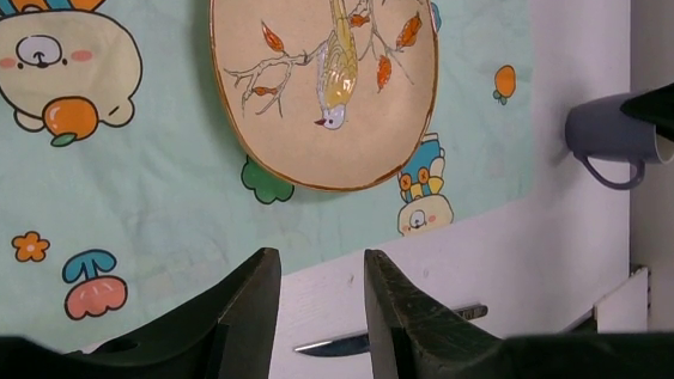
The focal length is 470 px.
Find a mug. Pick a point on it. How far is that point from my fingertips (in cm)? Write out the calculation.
Where the fingertips would meet: pixel (318, 257), depth ≈ 14.9 cm
Mug: pixel (601, 133), depth ≈ 52.7 cm
Ahead = object depth - fingertip depth = 52.7 - 14.9 = 37.8 cm
Right of the fingertips ≈ 30.5 cm
Down from the fingertips ≈ -9.9 cm
Total distance = √(ahead² + right² + down²) = √(37.8² + 30.5² + (-9.9)²) = 49.6 cm
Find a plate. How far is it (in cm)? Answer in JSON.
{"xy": [325, 37], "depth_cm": 33.0}
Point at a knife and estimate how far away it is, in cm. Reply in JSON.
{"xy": [353, 343], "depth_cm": 38.3}
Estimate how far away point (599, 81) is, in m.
0.616
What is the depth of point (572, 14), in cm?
55.8
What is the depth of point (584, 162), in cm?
55.4
